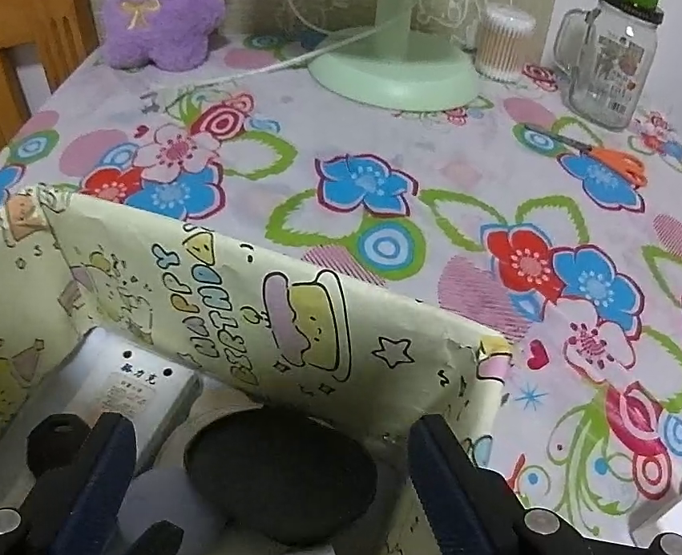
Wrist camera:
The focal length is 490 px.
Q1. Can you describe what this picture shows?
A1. A gripper is over an open, yellow, party-print box holding a black oval object and other items, on a table with a floral cloth, scissors, a glass jar mug, a container of cotton swabs, a purple plush item and a pale green stand.

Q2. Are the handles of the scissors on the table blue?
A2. No, the scissors have orange handles.

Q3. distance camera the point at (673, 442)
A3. Roughly 22.5 centimetres

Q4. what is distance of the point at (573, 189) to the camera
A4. Roughly 36.6 centimetres

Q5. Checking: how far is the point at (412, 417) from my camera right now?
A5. Roughly 18.0 centimetres

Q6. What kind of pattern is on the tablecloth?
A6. It has a colourful print of flowers, leaves and circles on a pale background.

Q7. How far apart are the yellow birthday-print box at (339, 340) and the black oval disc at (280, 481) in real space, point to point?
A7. Roughly 5.5 centimetres

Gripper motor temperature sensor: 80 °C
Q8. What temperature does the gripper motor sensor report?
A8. The gripper motor sensor reports 80 °C.

